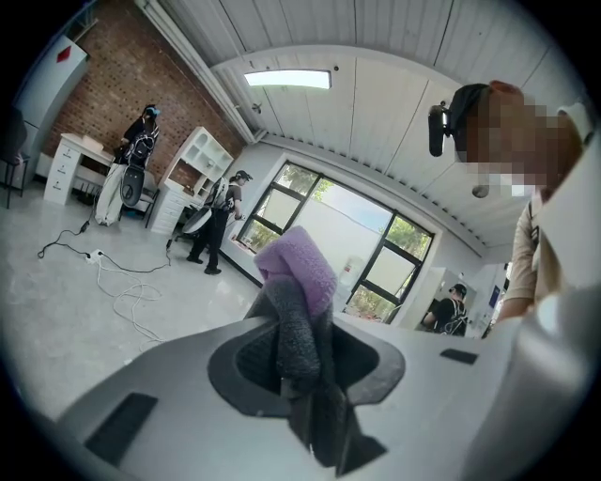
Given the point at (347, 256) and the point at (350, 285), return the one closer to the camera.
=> point at (350, 285)
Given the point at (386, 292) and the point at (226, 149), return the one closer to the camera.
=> point at (386, 292)
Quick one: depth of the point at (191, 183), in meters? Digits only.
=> 2.42
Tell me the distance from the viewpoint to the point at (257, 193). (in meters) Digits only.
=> 2.91
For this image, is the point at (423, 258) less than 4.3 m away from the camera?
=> yes
